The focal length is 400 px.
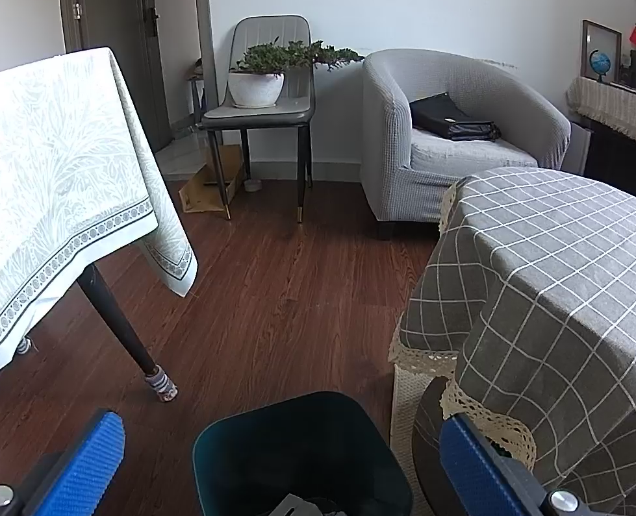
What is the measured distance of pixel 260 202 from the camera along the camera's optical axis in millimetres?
1737

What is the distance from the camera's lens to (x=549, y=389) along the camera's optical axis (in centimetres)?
28.5

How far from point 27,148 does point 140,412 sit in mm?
645

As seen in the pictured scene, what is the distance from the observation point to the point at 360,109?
1740 mm

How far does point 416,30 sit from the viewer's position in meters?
1.546

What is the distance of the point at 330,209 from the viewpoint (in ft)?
5.441

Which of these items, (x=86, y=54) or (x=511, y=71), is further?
(x=511, y=71)

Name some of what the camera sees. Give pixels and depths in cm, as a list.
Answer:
- dark teal trash bin (305,495): 61.1 cm

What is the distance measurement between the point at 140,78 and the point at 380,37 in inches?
65.83

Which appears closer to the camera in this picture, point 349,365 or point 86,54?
point 86,54

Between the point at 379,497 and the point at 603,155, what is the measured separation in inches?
68.24

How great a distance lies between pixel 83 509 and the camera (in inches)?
2.83

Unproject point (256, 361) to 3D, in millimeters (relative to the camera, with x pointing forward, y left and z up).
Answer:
(924, 145, -247)

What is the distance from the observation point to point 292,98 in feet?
5.215

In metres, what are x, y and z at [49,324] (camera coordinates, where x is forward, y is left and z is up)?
(1.025, 0.828, -0.190)

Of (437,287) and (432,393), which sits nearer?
(437,287)

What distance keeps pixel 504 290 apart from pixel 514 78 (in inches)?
57.46

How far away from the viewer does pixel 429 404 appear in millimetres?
648
